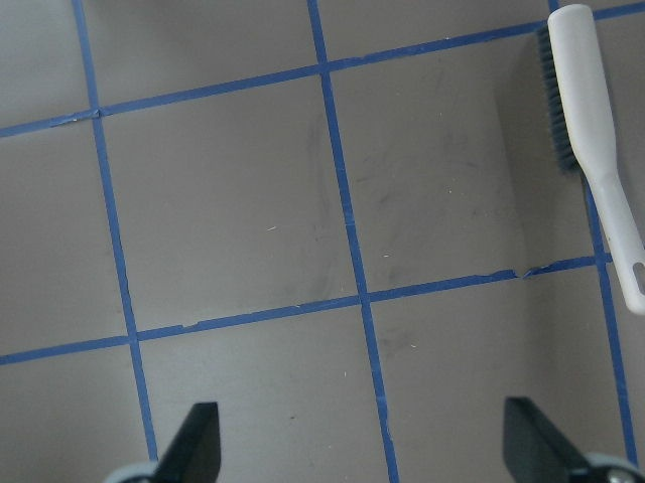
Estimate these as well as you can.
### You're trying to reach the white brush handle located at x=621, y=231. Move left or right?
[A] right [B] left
[A]

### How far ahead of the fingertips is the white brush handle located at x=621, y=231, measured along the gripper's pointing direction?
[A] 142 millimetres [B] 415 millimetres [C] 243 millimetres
[C]

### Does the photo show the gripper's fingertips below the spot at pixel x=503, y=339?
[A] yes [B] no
[A]

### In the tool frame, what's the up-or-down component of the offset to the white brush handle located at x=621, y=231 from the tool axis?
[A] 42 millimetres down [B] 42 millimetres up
[B]

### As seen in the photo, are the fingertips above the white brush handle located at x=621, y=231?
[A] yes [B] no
[B]

